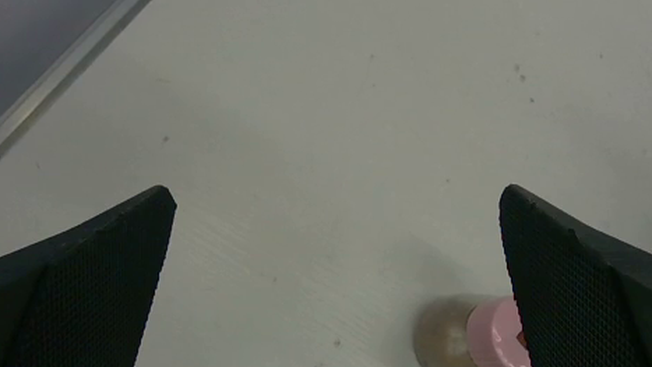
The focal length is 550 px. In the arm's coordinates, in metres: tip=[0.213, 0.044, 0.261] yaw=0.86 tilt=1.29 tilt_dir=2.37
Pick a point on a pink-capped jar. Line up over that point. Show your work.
Pink-capped jar: at (469, 343)
Spot straight below the gripper: (260, 324)
Gap right in the picture: about 0.117 m
Gap up in the picture: about -0.017 m
Picture right, in the arm's axes = (cos(yaw), sin(yaw)) = (cos(0.86), sin(0.86)) = (0.652, 0.758)
Picture up, in the arm's axes = (-sin(yaw), cos(yaw)) = (-0.758, 0.652)
Move = gap right * picture right + gap up * picture up = 0.117 * (0.652, 0.758) + (-0.017) * (-0.758, 0.652) = (0.089, 0.078) m
Target = tip + move = (0.213, 0.044) + (0.089, 0.078) = (0.302, 0.122) m
Length of the move = sqrt(0.089^2 + 0.078^2) = 0.118 m
Lined up to begin with (within 0.02 m)? 0.118 >= 0.02, so no
